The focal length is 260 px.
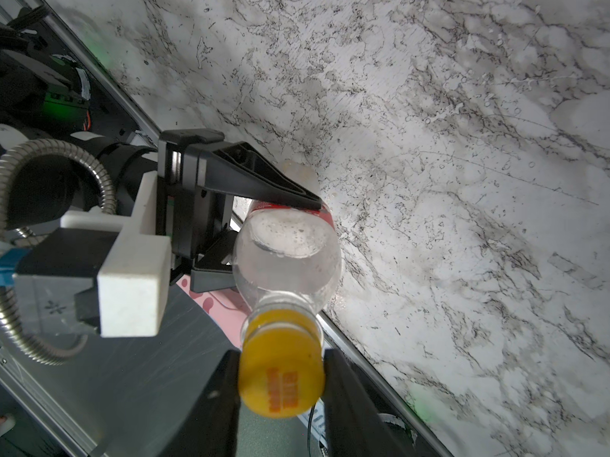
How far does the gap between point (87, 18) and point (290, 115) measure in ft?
0.908

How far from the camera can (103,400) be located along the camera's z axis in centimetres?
42.5

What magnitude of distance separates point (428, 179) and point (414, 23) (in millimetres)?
146

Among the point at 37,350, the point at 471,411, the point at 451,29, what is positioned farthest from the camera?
the point at 471,411

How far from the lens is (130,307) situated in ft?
0.301

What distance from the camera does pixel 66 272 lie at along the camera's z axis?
0.082 metres

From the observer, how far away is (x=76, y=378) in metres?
0.423

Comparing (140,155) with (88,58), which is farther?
(88,58)

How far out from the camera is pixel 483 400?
0.342 m

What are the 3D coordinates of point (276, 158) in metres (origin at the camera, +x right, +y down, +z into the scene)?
(-0.035, -0.078, 0.300)

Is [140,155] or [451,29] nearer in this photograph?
[140,155]

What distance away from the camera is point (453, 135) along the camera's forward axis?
0.277m

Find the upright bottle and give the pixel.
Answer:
(286, 276)

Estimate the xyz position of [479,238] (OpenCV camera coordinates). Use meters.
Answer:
(0.191, 0.010, 0.298)

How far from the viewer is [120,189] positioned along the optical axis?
0.519ft

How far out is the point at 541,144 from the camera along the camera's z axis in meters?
0.271

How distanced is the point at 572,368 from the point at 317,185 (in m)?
0.350

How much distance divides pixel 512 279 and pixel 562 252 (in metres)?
0.052
